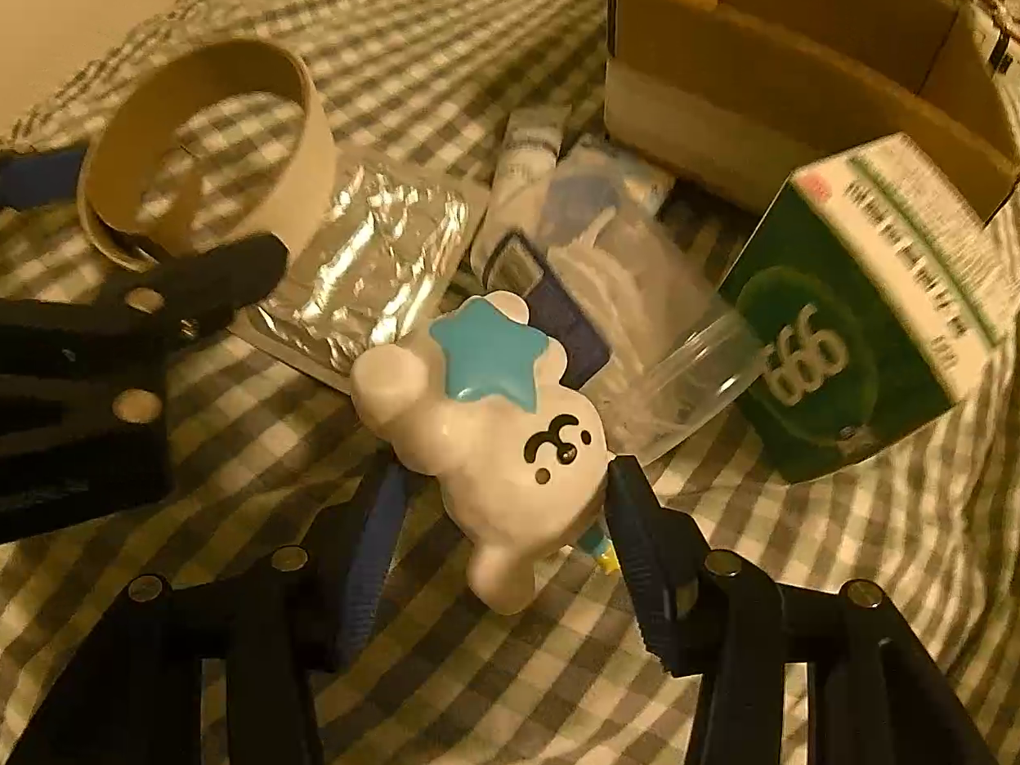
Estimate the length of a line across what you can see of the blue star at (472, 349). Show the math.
True span ≈ 2.2 cm
Endpoints: (438, 343), (535, 360)
Apparent span = √((535 - 438)² + (360 - 343)²) = 98 px
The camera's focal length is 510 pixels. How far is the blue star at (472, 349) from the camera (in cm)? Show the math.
Distance = focal length · true span / apparent span = 510 · 2.2 / 98 = 11.4 cm
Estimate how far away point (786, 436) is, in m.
0.153
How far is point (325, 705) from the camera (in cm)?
10.7
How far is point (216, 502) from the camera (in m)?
0.134
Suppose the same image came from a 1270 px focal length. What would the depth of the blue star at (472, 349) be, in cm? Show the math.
Distance = focal length · true span / apparent span = 1270 · 2.2 / 98 = 28.5 cm
